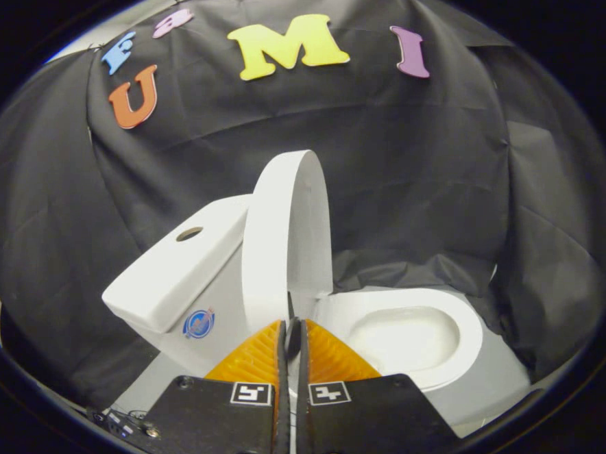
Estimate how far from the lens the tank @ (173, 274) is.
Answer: That's 21.4 centimeters.
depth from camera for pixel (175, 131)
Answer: Approximately 76.4 centimeters.
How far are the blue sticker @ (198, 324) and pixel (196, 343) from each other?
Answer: About 2.9 centimeters, straight-line.
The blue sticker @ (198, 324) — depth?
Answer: It's 21.5 centimeters away.
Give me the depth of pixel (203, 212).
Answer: Maybe 43.1 centimeters.
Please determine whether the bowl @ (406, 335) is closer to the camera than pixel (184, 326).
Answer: No
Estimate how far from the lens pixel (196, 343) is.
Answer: The depth is 20.2 centimeters.
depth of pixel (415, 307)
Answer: 46.7 centimeters from the camera.
